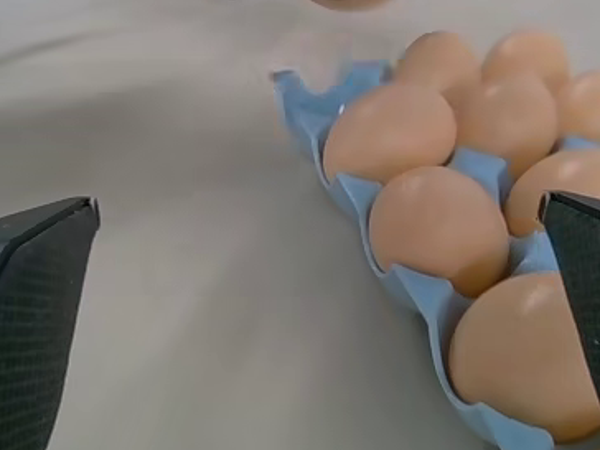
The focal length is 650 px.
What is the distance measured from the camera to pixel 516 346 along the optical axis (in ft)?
0.566

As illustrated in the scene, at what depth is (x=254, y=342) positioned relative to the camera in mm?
220

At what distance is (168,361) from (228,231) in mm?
67

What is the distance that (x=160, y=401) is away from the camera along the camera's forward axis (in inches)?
7.85

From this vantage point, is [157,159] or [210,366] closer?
[210,366]

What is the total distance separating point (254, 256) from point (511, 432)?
0.121 metres

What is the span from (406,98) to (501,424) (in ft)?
0.408

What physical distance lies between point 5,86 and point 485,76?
0.248 meters

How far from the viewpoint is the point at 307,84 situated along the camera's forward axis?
36.2cm

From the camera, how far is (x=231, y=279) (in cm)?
24.2

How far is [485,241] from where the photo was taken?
206 millimetres

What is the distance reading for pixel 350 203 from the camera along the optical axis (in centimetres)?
23.8

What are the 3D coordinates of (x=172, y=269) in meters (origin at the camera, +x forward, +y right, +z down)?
(0.243, -0.047, 0.016)

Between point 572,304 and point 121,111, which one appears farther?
point 121,111

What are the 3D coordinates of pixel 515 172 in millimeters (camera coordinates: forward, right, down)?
(259, 85, -21)

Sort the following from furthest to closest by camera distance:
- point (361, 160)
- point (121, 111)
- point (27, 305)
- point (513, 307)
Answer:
point (121, 111) > point (361, 160) > point (513, 307) > point (27, 305)

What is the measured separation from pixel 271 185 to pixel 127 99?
0.338 ft

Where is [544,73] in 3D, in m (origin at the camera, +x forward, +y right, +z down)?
(0.309, 0.118, -0.073)

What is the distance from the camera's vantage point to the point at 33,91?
0.337 meters

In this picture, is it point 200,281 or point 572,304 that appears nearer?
point 572,304

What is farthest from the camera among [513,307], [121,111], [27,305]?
[121,111]

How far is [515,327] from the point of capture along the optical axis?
0.572ft
